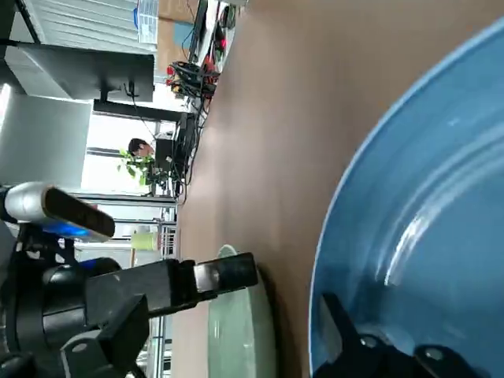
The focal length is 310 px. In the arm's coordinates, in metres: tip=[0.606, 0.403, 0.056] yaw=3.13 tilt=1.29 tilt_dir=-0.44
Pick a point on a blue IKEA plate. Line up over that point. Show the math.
Blue IKEA plate: at (410, 253)
Going straight down, the gripper lands at: (337, 294)
Gap right in the picture ≈ 0.060 m
Gap up in the picture ≈ 0.018 m
Picture right, in the arm's axes = (cos(yaw), sin(yaw)) = (cos(3.13), sin(3.13)) = (-1.000, 0.012)
Picture up, in the arm's axes = (-sin(yaw), cos(yaw)) = (-0.012, -1.000)
Move = gap right × picture right + gap up × picture up = 0.060 × (-1.000, 0.012) + 0.018 × (-0.012, -1.000) = (-0.060, -0.017) m
New position = tip + move = (0.606, 0.403) + (-0.060, -0.017) = (0.546, 0.386) m
Distance to move = √((-0.060)² + (-0.017)²) = 0.062 m
Lined up already (within 0.02 m)? 0.062 ≥ 0.02, so no
